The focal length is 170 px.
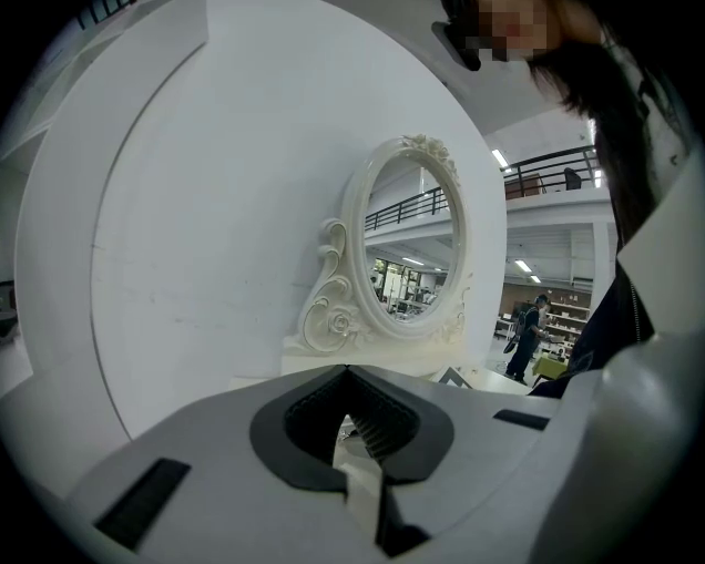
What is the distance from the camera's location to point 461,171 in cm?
60.4

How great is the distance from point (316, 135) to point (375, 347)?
2.030ft

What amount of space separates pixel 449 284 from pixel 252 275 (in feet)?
2.164

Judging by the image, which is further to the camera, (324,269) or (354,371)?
(324,269)

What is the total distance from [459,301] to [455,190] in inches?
17.29

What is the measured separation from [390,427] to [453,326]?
670 millimetres

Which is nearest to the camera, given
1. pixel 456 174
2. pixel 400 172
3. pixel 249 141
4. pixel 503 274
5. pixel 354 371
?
pixel 354 371

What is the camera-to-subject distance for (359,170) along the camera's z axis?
38.1cm

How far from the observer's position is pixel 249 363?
358mm

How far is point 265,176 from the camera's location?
33.8cm

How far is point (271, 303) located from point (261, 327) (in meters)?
0.066

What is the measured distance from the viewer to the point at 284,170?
13.87 inches

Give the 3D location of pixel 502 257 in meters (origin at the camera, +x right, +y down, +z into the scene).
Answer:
(0.974, -0.158, 0.865)

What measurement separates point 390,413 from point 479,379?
0.728 m

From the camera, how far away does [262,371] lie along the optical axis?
0.370 metres

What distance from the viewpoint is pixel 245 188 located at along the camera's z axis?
1.061ft

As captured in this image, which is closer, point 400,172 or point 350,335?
point 350,335

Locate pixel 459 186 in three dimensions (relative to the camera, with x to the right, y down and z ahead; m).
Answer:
(0.415, -0.369, 0.530)

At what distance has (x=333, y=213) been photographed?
41.1 centimetres

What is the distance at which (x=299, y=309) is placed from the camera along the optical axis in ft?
1.322

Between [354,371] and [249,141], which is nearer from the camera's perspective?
[354,371]

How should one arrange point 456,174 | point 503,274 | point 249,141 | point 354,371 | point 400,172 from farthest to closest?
point 503,274 > point 456,174 > point 400,172 > point 249,141 > point 354,371

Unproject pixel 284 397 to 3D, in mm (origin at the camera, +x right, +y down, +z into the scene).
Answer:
(-31, 53, 64)
